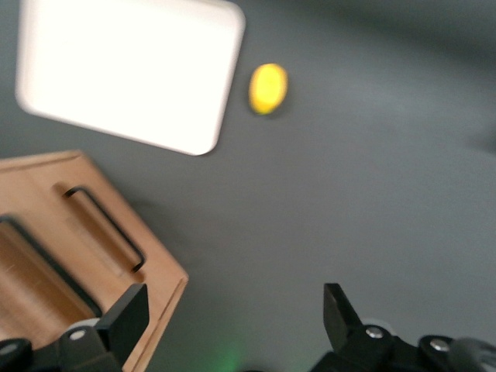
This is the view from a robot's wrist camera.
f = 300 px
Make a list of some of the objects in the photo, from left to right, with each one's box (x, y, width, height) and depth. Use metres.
wooden drawer box: [0, 151, 188, 221], 0.414 m
white rectangular tray: [16, 0, 229, 155], 0.544 m
yellow oval object: [249, 64, 39, 51], 0.507 m

